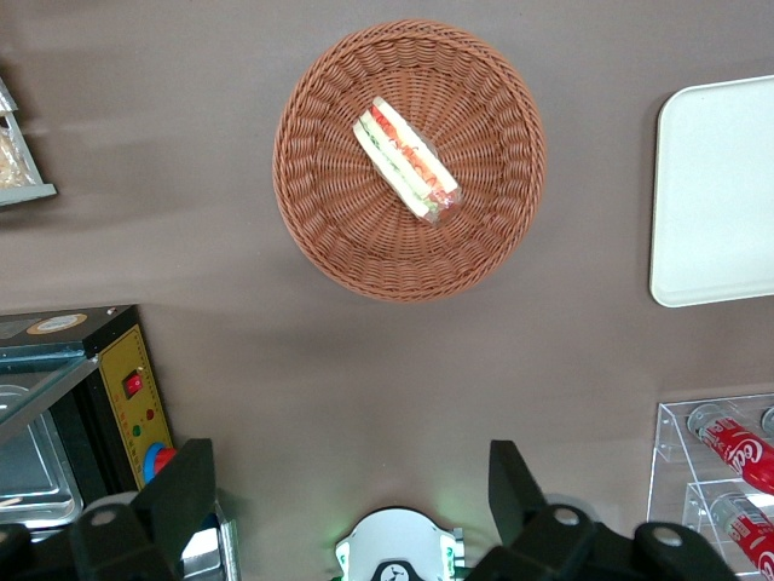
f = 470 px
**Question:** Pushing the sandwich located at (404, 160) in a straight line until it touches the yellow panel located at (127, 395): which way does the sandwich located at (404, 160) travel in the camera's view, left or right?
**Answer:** Left.

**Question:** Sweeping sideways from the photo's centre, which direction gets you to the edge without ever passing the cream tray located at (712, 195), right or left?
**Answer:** Left.

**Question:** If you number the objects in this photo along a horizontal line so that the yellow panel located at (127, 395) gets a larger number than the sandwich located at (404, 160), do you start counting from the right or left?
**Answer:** Right.

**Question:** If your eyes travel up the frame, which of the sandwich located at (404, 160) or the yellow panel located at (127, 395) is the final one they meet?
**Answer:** The sandwich.

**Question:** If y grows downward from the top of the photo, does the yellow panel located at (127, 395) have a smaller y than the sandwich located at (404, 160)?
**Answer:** No.

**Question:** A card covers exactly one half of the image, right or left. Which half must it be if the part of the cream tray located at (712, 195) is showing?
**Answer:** Left.

